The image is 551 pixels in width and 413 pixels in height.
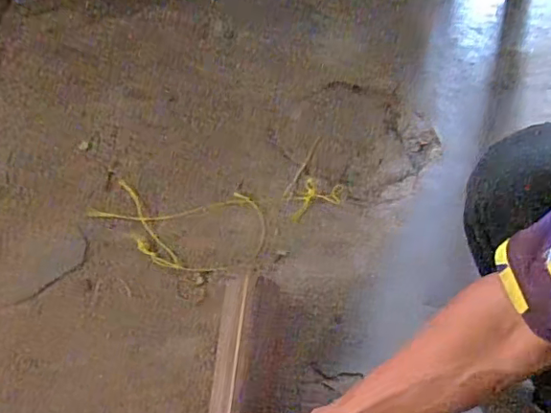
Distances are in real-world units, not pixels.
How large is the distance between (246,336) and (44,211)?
1.229ft

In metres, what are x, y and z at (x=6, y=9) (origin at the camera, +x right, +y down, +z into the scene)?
(-0.495, -0.360, 1.056)

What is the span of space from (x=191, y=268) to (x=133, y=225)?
0.109 meters

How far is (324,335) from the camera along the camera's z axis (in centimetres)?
66.9

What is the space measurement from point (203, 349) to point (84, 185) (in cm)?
33.7

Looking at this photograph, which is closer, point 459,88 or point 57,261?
point 57,261

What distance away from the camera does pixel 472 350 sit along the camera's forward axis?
371mm

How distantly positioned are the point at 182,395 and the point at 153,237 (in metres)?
0.224

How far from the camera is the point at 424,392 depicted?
39.1 cm

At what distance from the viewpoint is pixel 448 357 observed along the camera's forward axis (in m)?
0.382

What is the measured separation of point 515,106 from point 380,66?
217 millimetres

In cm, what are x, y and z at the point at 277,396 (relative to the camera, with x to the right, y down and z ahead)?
(0.3, 22.2, 62.4)

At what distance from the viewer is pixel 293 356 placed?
0.656 meters

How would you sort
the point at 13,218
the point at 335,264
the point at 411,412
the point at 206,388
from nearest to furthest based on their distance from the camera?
the point at 411,412
the point at 206,388
the point at 335,264
the point at 13,218

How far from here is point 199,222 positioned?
0.771m

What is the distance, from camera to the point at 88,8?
97.8 centimetres

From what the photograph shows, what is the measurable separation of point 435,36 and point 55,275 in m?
0.696

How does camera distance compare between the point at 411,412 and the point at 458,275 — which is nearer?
the point at 411,412

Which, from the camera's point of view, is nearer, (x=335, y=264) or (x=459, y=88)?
(x=335, y=264)

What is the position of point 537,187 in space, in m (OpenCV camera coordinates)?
(0.180, -0.012, 0.375)

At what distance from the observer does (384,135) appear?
83.3 centimetres

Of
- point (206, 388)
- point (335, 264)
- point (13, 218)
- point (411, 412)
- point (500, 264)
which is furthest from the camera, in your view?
point (13, 218)

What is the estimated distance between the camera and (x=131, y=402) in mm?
645
